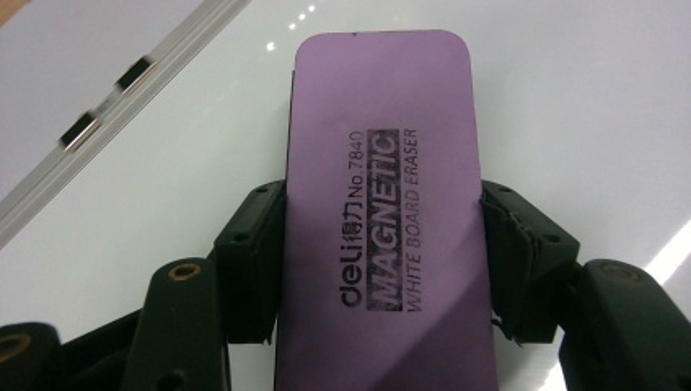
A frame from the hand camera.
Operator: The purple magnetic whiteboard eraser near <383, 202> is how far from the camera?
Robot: 83 millimeters
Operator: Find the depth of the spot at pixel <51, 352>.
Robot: 51 millimeters
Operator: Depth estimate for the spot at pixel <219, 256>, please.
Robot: 69 millimeters
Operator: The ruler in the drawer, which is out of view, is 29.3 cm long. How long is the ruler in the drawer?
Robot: The ruler in the drawer is 29.3 cm long.
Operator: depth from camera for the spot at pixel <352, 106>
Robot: 90 millimeters
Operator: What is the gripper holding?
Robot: The gripper is holding a purple magnetic whiteboard eraser.
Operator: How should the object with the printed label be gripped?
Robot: Grip it evenly by its two long sides, firmly enough that it doesn't slip.
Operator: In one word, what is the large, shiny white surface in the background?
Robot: Whiteboard
